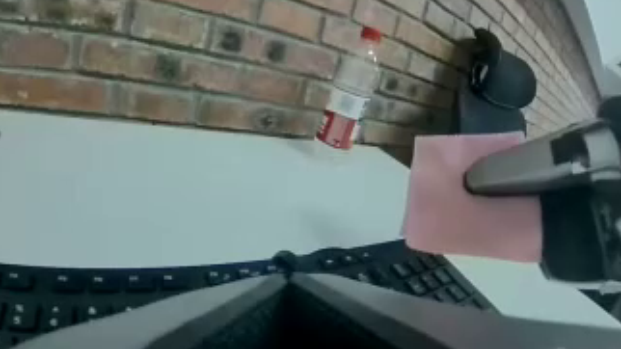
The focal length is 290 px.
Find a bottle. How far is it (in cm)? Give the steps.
Location: (355, 83)
Endpoints: (331, 144), (376, 29)
Size in the image = sqrt((376 - 331)^2 + (144 - 29)^2) = 123 px
True size: about 19.0 cm
Depth = focal length * true size / size in the image = 290 * 19.0 / 123 = 44.8 cm
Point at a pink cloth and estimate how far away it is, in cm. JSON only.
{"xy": [446, 220], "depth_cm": 19.0}
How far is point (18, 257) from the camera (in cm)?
15.7
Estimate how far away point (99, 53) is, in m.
0.36
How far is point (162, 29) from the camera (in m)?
0.39
